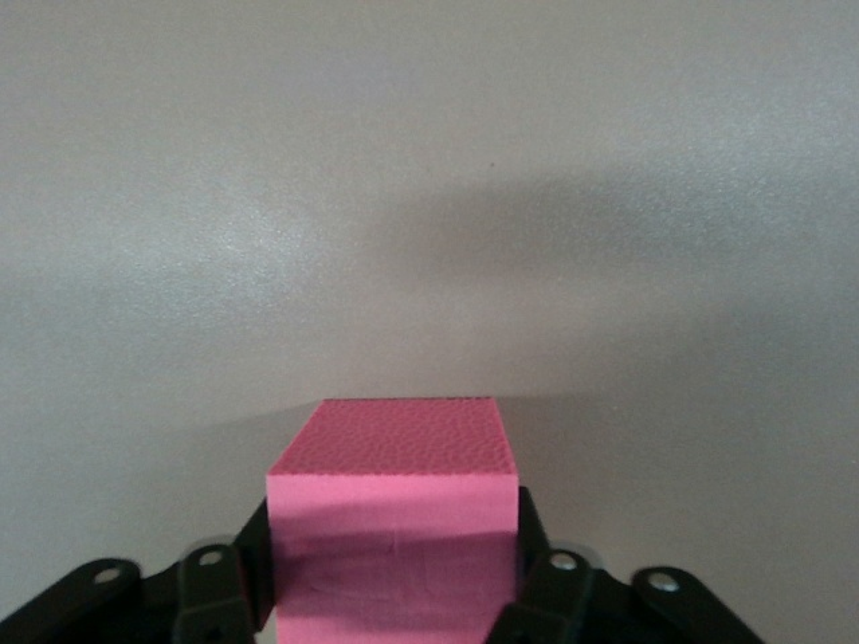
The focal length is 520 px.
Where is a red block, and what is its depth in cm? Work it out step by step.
Position in the image: (395, 493)
Edges: (270, 521), (516, 521)
Size in pixels = 516 - 270 = 246 px
True size ≈ 6.0 cm
Depth = focal length * true size / size in pixels = 520 * 6.0 / 246 = 12.7 cm
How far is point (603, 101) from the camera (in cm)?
16.3
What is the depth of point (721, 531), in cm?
18.8
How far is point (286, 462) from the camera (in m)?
0.132
